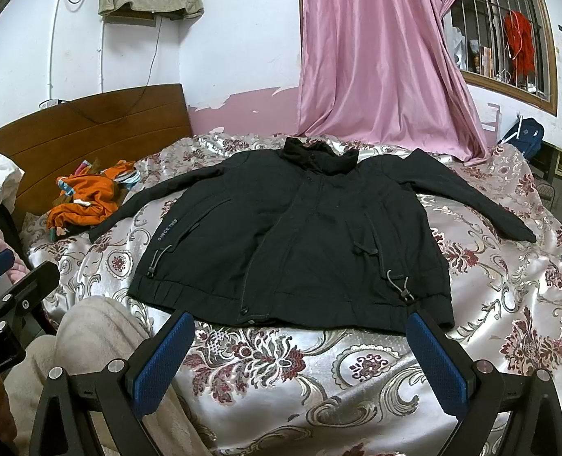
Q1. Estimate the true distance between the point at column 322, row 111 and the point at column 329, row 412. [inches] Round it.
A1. Approximately 57in

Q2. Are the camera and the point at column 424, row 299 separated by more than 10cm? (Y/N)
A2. Y

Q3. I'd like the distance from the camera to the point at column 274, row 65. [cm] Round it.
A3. Approximately 134cm

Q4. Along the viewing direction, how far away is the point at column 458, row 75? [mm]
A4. Approximately 853mm

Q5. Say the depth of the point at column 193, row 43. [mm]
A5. Approximately 1378mm

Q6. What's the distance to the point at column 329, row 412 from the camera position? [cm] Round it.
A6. Approximately 20cm

